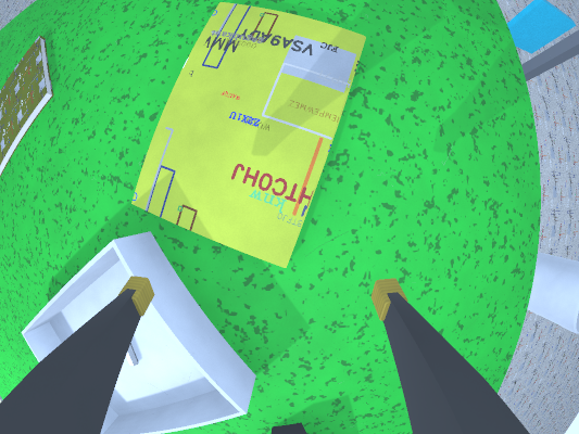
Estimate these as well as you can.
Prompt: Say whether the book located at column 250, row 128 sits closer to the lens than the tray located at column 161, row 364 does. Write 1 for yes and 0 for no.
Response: 1

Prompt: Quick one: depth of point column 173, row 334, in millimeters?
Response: Somewhere near 130 mm.

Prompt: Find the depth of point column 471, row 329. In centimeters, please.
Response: Looks like 17.1 cm.

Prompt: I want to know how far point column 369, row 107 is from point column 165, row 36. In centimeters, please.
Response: Straight line: 17.7 cm.

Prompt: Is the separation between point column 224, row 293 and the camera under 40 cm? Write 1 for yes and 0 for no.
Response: 1

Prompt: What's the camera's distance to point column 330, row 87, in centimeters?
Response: I'd estimate 15.0 cm.

